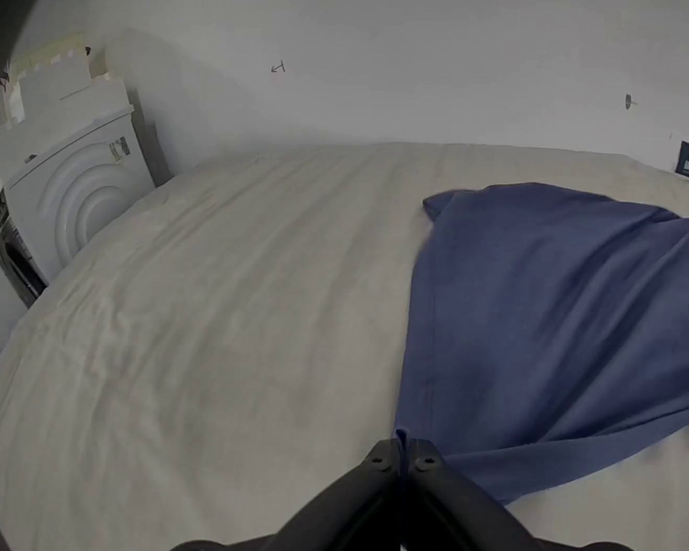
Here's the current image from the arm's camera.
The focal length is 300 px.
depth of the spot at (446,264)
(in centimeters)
23.9 cm
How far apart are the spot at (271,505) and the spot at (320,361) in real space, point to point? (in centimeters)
10.3 cm
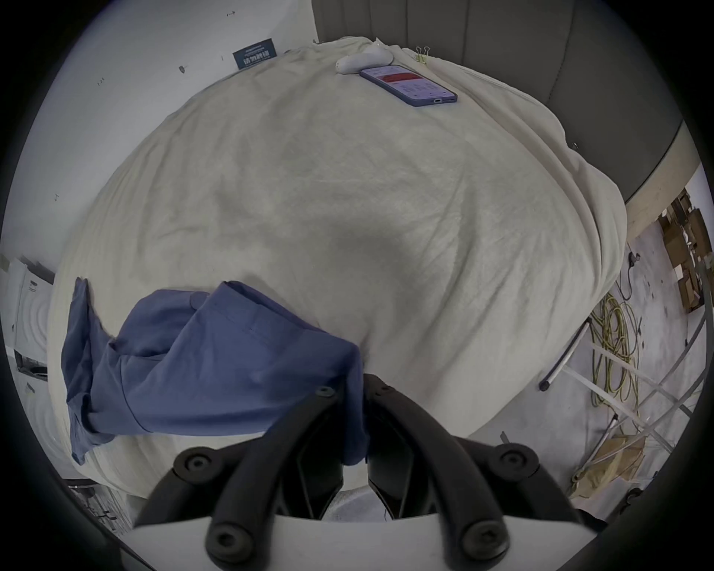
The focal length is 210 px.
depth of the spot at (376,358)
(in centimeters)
11.4 cm
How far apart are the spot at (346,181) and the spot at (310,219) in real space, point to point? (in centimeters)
4.3 cm
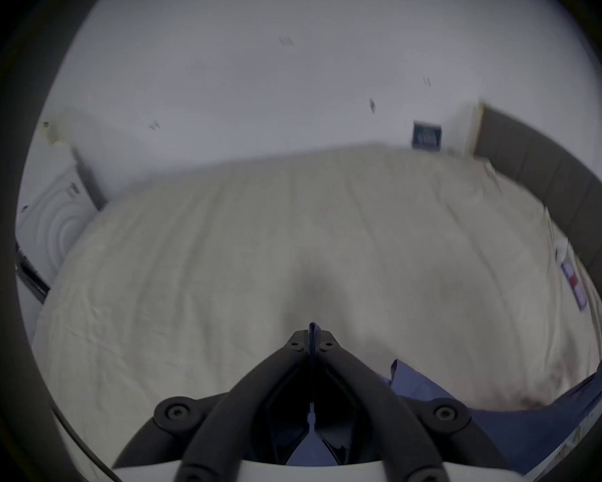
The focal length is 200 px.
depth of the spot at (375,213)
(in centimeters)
40.3 cm
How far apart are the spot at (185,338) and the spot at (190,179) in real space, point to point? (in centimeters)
64.5 cm
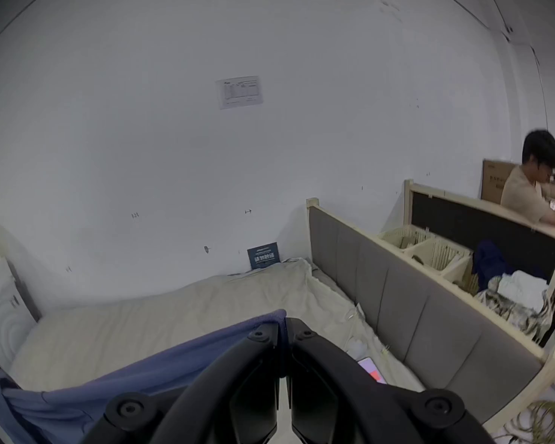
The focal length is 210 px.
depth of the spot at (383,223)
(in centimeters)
142.3 cm
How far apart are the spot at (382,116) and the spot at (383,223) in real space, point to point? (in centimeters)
75.0 cm
